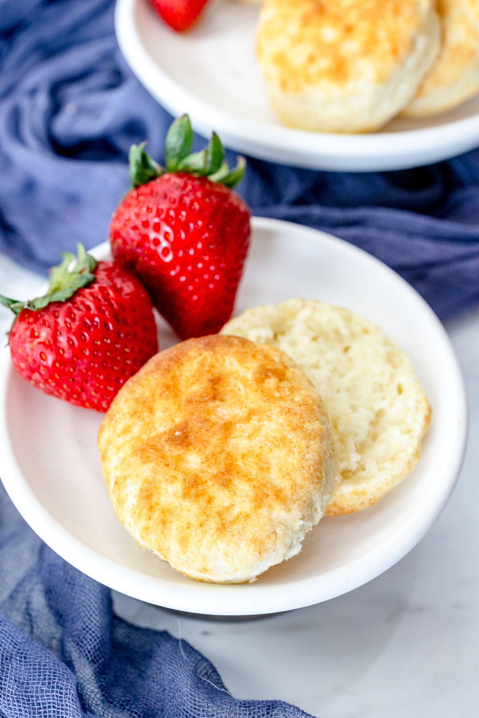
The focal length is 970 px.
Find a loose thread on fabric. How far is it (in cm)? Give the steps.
Position in the image: (200, 676)
Endpoints: (178, 618), (236, 700)
Span in the image = √((236 − 178)² + (700 − 618)²) = 100 px
Physical span ≈ 2.4 cm
Depth = focal length × physical span / span in the image = 970 × 2.4 / 100 = 23.3 cm
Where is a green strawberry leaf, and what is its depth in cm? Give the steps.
Position in the image: (184, 158)
Endpoints: (129, 155), (244, 161)
Span in the image = √((244 − 129)² + (161 − 155)²) = 115 px
Physical span ≈ 3.1 cm
Depth = focal length × physical span / span in the image = 970 × 3.1 / 115 = 26.1 cm
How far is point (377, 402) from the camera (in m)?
0.251
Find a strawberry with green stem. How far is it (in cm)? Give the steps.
Position in the image: (185, 231)
Endpoints: (174, 123), (195, 334)
Span in the image = √((195 − 174)² + (334 − 123)²) = 212 px
Physical span ≈ 5.6 cm
Depth = focal length × physical span / span in the image = 970 × 5.6 / 212 = 25.6 cm
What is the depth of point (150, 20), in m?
0.345
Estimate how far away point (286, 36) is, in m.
0.303
